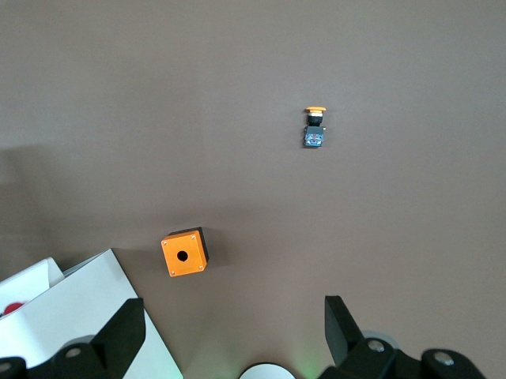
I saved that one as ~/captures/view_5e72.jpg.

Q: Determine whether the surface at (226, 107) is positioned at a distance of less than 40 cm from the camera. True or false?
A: False.
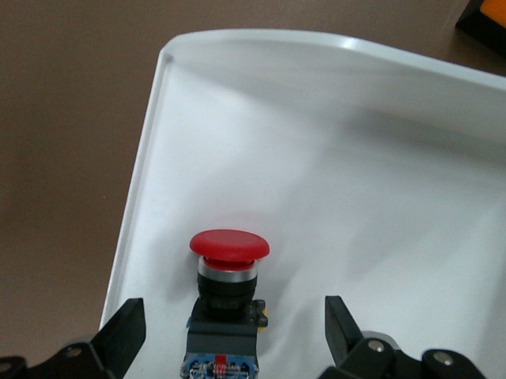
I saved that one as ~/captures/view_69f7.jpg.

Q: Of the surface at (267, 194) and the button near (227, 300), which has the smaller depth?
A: The button near (227, 300).
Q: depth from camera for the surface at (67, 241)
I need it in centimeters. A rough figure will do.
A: ~31 cm.
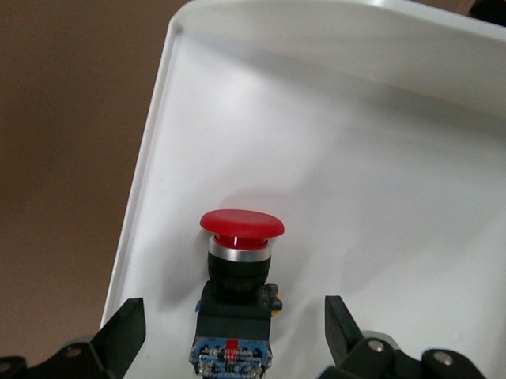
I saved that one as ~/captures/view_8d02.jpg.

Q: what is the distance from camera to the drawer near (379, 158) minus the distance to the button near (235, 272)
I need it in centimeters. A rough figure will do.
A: ~3 cm.
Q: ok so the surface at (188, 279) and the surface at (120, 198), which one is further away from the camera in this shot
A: The surface at (120, 198).
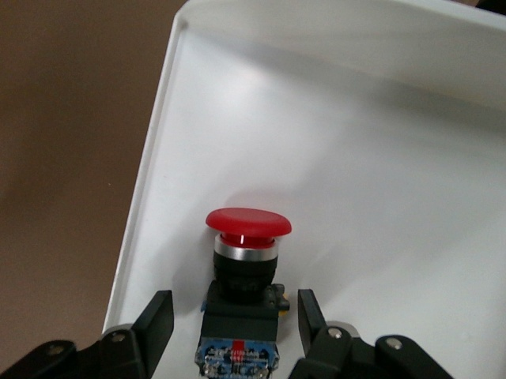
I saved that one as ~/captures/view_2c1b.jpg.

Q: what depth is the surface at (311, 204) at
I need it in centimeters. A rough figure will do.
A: ~16 cm.
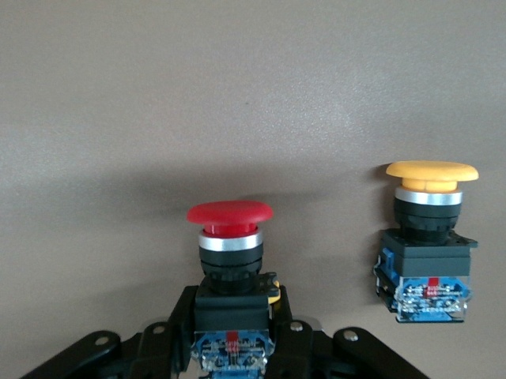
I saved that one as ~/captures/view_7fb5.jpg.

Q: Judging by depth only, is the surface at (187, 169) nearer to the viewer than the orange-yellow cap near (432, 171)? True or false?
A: False.
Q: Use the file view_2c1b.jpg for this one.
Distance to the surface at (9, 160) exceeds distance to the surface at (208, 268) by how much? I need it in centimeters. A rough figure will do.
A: ~13 cm.
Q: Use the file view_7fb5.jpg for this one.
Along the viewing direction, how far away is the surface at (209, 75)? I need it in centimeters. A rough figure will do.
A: ~16 cm.
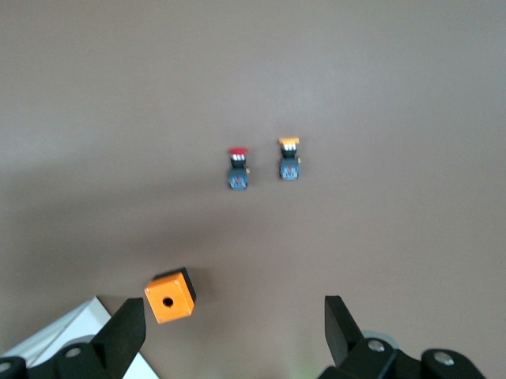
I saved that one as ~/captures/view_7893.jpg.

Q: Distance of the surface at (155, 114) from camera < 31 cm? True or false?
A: False.
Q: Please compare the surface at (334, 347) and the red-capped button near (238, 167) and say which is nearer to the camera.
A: The surface at (334, 347).
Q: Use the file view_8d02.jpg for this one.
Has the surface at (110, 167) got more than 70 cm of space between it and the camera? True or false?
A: False.
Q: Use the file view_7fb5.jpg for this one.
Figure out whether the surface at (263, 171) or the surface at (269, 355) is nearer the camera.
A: The surface at (269, 355).
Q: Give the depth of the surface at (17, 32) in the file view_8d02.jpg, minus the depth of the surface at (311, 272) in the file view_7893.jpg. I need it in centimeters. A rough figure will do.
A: -37 cm.
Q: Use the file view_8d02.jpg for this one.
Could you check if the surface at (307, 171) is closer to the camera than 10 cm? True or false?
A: False.
